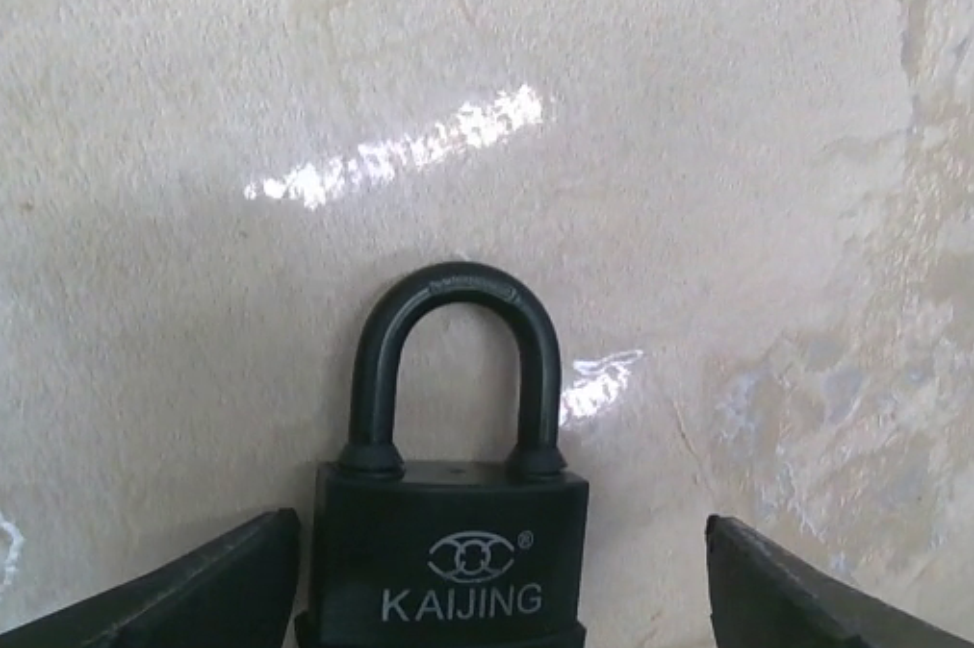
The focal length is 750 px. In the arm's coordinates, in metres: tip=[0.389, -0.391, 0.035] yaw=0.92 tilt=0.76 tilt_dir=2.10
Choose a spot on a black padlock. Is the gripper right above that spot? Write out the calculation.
Black padlock: at (439, 625)
Going straight down, the gripper lands at: (498, 529)
Error right in the picture ≈ -0.012 m
Error up in the picture ≈ -0.017 m
Picture right, in the arm's axes = (cos(yaw), sin(yaw)) = (cos(0.92), sin(0.92)) = (0.606, 0.796)
Picture up, in the arm's axes = (-sin(yaw), cos(yaw)) = (-0.796, 0.606)
Move = error right · picture right + error up · picture up = -0.012 · (0.606, 0.796) + (-0.017) · (-0.796, 0.606) = (0.006, -0.020) m
Goal = tip + move = (0.389, -0.391) + (0.006, -0.020) = (0.395, -0.411) m
Distance to move = √(0.006² + (-0.020)²) = 0.021 m
Lined up (within 0.02 m)? 0.021 ≥ 0.02, so no
